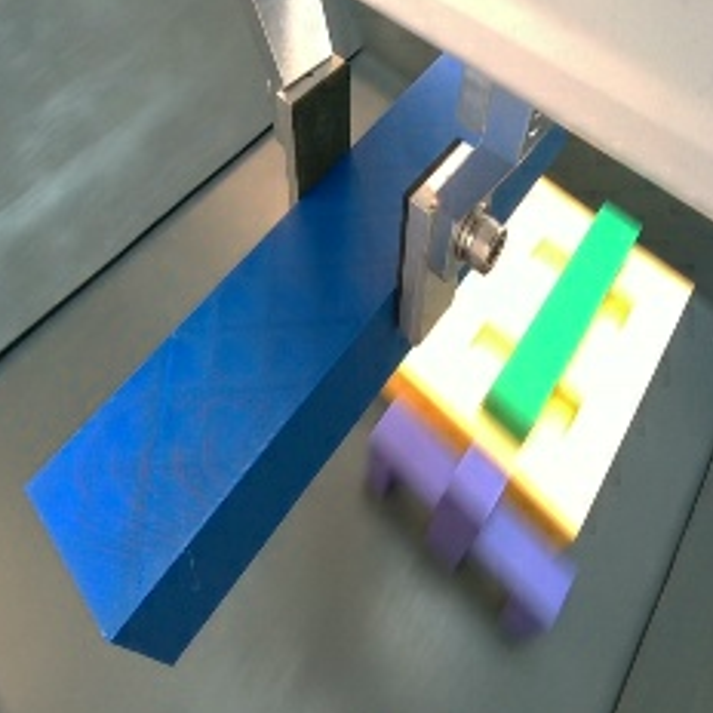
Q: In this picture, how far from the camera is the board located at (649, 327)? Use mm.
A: Somewhere near 431 mm.
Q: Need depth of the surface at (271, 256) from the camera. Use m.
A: That's 0.132 m.
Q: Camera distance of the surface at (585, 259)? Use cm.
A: It's roughly 42.4 cm from the lens.
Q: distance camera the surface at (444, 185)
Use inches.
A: Estimated at 4.3 in.
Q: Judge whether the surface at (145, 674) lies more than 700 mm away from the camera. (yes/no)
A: No
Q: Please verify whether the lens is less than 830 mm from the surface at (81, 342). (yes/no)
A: Yes
